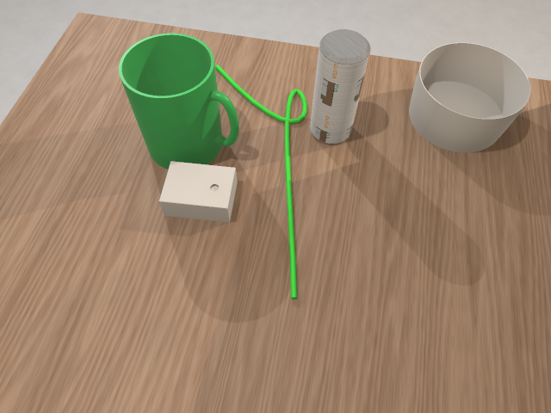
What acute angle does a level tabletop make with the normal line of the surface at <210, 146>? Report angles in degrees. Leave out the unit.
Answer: 2
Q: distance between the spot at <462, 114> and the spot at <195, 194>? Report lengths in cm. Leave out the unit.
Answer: 36.2
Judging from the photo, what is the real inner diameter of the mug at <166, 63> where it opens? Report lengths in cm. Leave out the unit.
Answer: 9.1
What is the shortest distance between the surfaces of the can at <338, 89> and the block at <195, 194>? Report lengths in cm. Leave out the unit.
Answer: 11.7
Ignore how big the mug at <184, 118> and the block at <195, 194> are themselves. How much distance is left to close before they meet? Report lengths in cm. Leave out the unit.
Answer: 0.7
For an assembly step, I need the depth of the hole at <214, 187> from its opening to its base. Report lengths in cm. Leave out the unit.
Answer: 0.4
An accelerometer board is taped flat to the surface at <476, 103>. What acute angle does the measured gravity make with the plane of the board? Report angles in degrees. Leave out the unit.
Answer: 90
